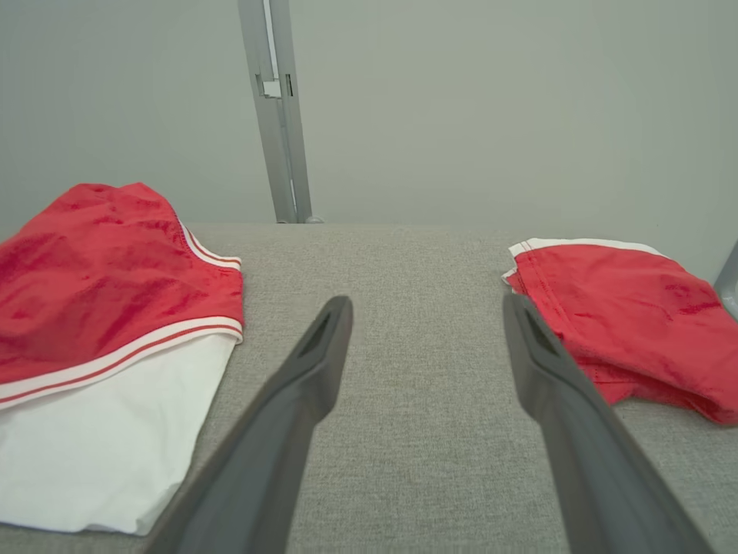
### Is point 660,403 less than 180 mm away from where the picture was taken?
No

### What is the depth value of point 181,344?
25.9 cm

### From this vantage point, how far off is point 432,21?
58.9 cm

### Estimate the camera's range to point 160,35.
63.0 cm

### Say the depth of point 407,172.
72.8 cm

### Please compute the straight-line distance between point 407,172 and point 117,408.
61.0 cm

